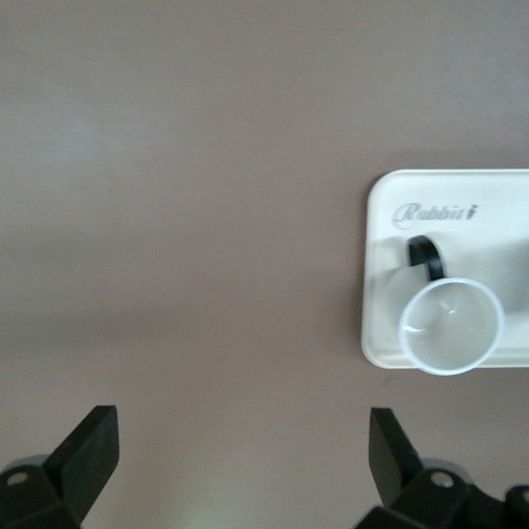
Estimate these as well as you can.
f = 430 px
lateral offset of the cup from the gripper fingers (inches)? Reply in plain English.
8.2 inches to the right.
Is the cup still farther away than 9.1 inches along the line the tool tip is pointing? Yes or no?
Yes
